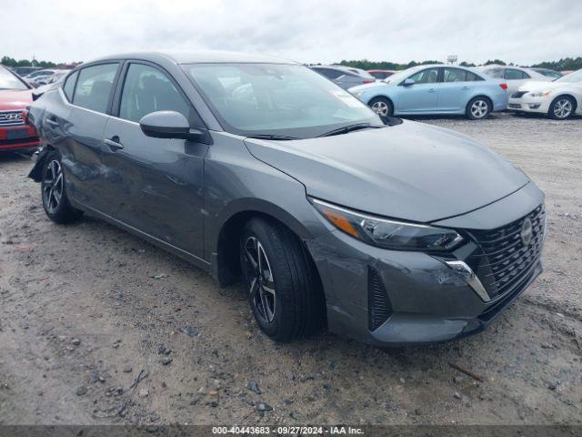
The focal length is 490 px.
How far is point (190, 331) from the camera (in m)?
3.014
